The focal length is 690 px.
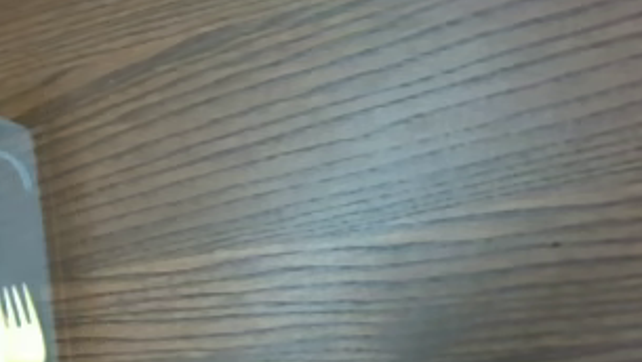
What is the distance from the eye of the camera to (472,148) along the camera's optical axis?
1.141 ft

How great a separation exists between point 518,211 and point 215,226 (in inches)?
6.04

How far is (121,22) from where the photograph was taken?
383 mm

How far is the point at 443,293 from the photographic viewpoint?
345 mm

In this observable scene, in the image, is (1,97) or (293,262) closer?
(293,262)

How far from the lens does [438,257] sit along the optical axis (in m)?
0.346

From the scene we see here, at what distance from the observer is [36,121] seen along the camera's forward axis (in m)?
0.387

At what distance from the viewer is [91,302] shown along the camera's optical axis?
14.70 inches

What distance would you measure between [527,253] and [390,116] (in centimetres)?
9.4

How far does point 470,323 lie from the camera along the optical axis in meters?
0.341

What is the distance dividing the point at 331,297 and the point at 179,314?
0.275ft

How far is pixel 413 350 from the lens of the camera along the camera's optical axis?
1.130ft

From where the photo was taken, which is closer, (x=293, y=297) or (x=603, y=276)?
(x=603, y=276)

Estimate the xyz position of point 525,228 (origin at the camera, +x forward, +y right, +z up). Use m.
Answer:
(0.341, 0.097, -0.023)

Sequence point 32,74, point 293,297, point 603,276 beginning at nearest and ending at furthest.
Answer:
point 603,276, point 293,297, point 32,74

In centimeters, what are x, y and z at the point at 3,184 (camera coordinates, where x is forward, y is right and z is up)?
(34.9, -17.0, -0.1)

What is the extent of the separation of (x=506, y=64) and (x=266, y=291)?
0.541ft

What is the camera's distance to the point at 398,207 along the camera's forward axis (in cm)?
35.1

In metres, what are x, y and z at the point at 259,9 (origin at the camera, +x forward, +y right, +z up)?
(0.371, -0.034, 0.091)

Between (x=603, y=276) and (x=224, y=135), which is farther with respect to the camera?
(x=224, y=135)

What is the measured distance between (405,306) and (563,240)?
0.080 m

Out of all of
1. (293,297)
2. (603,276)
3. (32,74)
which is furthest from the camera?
(32,74)

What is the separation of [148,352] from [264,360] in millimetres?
66
